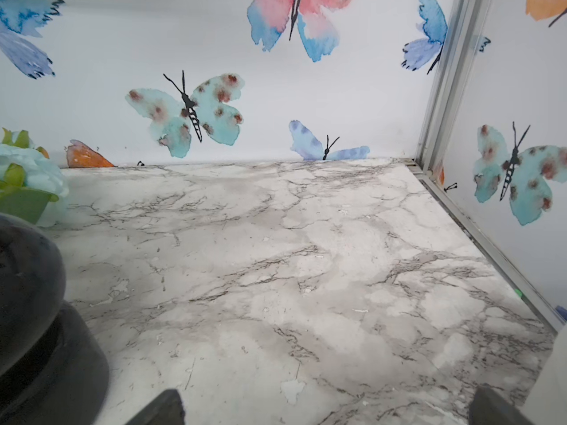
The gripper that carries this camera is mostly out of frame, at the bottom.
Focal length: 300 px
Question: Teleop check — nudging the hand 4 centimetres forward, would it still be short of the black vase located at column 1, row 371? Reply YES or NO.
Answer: NO

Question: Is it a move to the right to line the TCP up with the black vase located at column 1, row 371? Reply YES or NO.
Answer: NO

